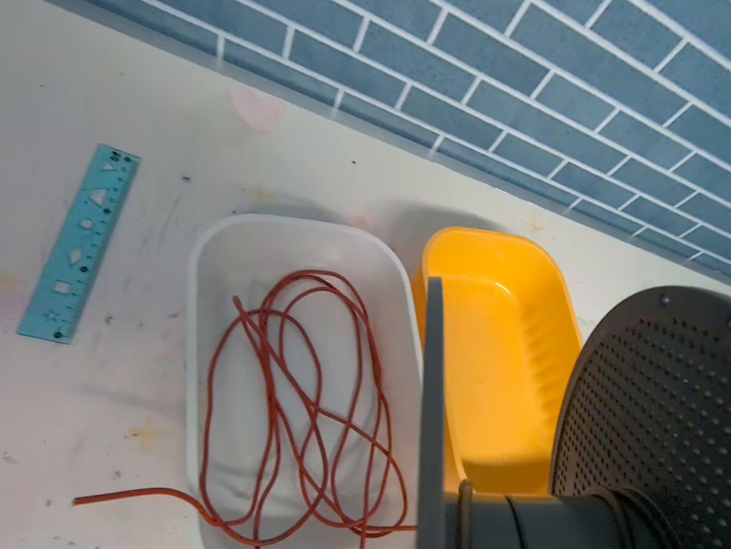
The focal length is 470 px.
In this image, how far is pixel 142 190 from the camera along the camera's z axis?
1.382 feet

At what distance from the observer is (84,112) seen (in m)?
0.438

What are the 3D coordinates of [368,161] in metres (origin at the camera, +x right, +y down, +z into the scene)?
(0.007, -0.107, 0.522)

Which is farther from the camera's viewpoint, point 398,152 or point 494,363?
point 398,152

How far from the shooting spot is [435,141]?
1.940 feet

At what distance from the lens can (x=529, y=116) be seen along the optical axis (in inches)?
21.48

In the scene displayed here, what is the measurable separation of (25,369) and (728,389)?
1.272 ft

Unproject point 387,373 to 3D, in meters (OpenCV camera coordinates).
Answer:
(0.021, 0.081, 0.392)

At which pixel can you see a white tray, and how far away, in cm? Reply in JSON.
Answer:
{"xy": [236, 255], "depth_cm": 38.7}

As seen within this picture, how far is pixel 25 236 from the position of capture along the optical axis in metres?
0.374

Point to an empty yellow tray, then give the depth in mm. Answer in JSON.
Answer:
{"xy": [537, 297], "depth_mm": 476}

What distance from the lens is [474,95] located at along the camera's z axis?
53.3 centimetres

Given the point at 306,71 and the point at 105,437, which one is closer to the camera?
the point at 105,437

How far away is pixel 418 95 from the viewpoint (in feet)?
1.785

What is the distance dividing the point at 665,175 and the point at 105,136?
617mm

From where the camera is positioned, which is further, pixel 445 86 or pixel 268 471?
pixel 445 86

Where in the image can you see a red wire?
(279, 398)

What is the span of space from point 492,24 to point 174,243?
34.7 cm

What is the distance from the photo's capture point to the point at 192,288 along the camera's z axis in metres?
0.324

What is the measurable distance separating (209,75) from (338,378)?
0.998ft
